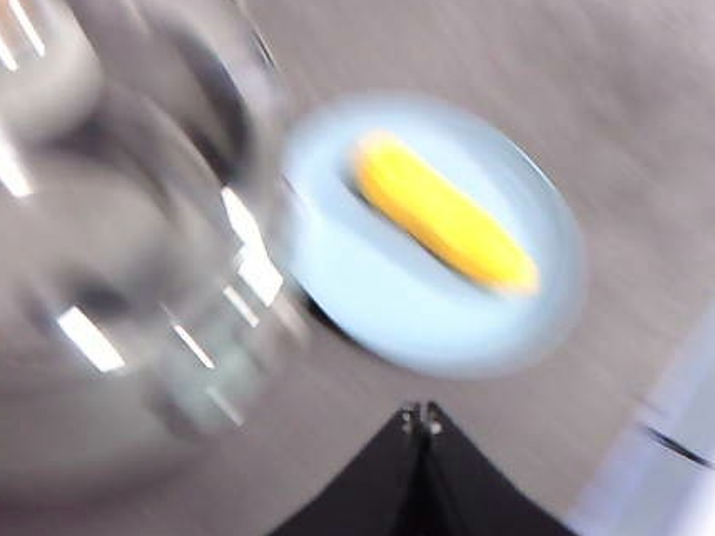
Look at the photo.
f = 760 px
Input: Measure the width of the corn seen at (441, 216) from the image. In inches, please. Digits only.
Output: 1.8
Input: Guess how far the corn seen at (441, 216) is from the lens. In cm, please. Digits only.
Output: 49.1
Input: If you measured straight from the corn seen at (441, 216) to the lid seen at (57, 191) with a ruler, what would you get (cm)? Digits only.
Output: 22.9
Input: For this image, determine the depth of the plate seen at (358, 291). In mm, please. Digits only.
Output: 478
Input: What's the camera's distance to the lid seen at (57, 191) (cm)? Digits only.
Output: 43.9
